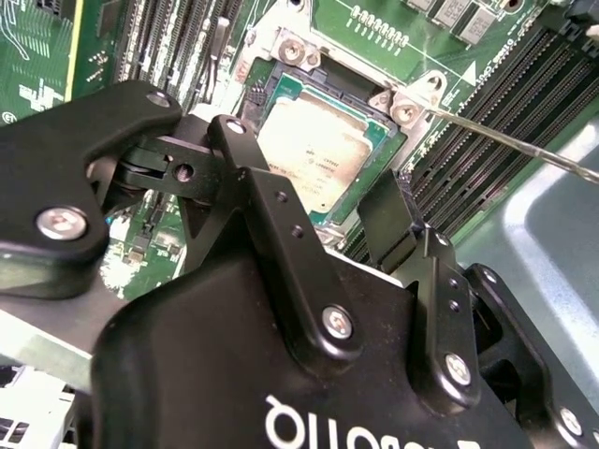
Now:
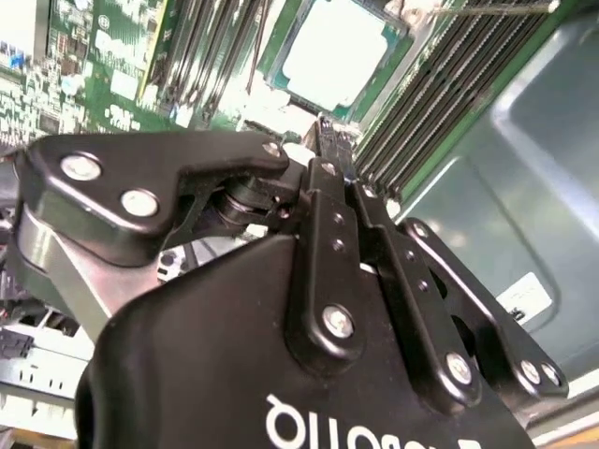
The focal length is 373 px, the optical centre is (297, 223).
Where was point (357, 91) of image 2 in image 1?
[338, 195]
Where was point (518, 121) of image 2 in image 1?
[539, 235]
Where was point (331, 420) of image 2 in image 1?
on the gripper
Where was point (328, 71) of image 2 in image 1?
[298, 175]
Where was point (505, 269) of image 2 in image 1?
out of view
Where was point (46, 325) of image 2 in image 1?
out of view
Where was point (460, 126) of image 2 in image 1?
[465, 227]
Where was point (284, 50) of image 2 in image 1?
hidden
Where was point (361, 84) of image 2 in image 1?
[341, 189]
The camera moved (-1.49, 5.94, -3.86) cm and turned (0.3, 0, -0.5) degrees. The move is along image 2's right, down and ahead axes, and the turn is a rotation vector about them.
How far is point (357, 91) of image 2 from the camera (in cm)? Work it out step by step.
Same point in image 1: (338, 195)
Lens distortion: small
Without the rotation = (338, 195) rotated by (-0.3, 0, 0.5) degrees = (338, 197)
Shift in y = 197 - 91 = 106 px
Pixels from centre = 197 - 223 = -26 px
Depth = (focal length × move down - pixels from centre × move ahead) / shift = (373 × 5.94 - (-26) × (-3.86)) / 106 = (2215.62 - 100.36) / 106 = 2115.26 / 106 = 20.0 cm
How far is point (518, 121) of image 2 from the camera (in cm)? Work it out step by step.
Same point in image 1: (539, 235)
Lens distortion: small
Without the rotation = (539, 235) rotated by (-0.3, 0, 0.5) degrees = (539, 239)
Shift in y = 239 - 121 = 118 px
Pixels from centre = 239 - 223 = 16 px
Depth = (focal length × move down - pixels from centre × move ahead) / shift = (373 × 5.94 - 16 × (-3.86)) / 118 = (2215.62 - (-61.76)) / 118 = 2277.38 / 118 = 19.3 cm
